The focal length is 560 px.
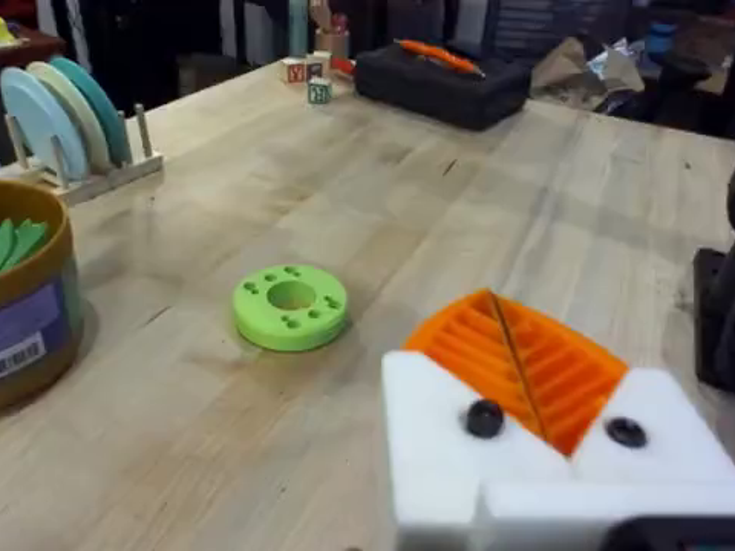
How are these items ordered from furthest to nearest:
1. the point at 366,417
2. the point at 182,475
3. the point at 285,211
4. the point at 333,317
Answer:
the point at 285,211
the point at 333,317
the point at 366,417
the point at 182,475

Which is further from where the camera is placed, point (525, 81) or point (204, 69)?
point (204, 69)

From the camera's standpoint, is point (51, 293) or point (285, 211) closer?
point (51, 293)

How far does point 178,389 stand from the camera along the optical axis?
367mm

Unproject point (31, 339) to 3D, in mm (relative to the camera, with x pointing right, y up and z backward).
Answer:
(-198, -38, -326)

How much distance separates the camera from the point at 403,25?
231.3 centimetres

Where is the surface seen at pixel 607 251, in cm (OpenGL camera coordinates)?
(23.4, 2.3, -54.8)

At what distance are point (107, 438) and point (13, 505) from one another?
0.057 meters

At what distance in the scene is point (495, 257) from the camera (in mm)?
526

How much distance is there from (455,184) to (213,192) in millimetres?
272

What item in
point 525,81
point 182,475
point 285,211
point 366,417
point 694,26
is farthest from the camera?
point 694,26

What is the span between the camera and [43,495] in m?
0.299

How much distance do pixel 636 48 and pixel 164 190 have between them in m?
1.626

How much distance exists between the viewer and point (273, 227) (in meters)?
0.542

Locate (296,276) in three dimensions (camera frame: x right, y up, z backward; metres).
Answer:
(-0.057, -0.001, -0.443)

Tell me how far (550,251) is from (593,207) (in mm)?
122

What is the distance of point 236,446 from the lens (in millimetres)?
334

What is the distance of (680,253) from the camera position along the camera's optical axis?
55.5 cm

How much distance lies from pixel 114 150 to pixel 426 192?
33.3cm

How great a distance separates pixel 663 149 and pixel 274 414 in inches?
27.12

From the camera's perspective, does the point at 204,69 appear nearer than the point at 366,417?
No

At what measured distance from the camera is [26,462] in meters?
0.314

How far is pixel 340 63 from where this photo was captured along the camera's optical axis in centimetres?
95.6
